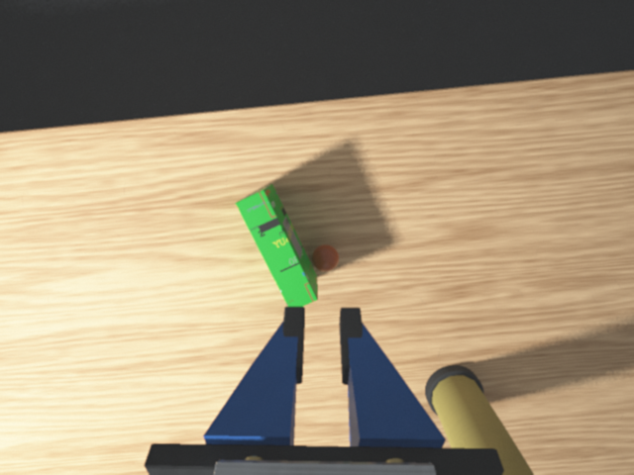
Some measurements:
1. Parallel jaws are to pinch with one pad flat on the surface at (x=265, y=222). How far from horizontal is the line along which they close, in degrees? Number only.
90
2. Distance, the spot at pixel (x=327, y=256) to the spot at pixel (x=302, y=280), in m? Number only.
0.07
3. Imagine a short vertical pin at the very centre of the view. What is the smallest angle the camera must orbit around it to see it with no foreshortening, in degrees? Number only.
78
